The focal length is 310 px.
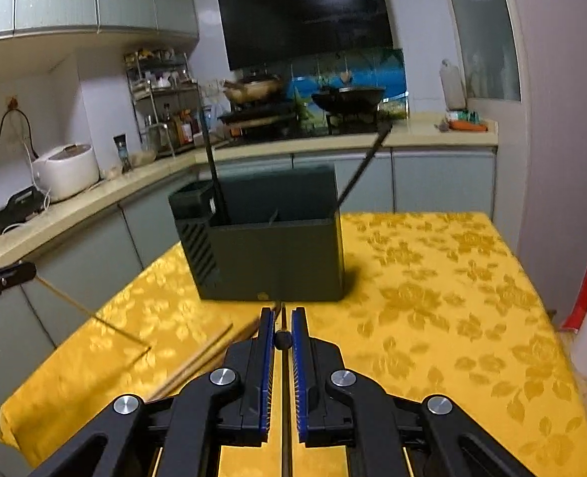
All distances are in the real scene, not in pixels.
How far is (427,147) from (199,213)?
86.5 centimetres

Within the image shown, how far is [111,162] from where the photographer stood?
1.23m

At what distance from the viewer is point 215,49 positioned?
152.7 centimetres

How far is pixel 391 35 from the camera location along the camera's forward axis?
1.15m

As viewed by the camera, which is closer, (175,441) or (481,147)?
(175,441)

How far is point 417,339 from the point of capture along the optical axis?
1.005 ft

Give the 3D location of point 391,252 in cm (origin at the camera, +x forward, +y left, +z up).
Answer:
(48.7, -15.9, -2.2)

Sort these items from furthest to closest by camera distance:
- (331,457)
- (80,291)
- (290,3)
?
(290,3), (80,291), (331,457)

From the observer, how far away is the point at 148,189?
1.02 metres

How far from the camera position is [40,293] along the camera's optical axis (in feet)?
1.99

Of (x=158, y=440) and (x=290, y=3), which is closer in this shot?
(x=158, y=440)

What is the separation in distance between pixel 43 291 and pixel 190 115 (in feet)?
4.20

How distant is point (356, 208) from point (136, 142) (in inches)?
44.27

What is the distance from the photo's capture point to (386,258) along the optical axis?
471mm

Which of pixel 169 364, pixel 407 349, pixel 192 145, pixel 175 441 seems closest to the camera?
pixel 175 441

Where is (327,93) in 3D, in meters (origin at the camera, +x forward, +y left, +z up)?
(1.099, -0.136, 0.562)

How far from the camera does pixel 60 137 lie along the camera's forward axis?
1.17 meters

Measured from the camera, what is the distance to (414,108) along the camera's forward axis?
1.39m

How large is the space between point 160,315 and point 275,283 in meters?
0.18

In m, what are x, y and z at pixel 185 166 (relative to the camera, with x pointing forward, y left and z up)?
(1.188, 0.438, 0.297)

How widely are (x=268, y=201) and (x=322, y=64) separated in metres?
1.35

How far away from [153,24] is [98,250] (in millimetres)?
1166

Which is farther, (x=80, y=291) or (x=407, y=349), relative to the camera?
(x=80, y=291)
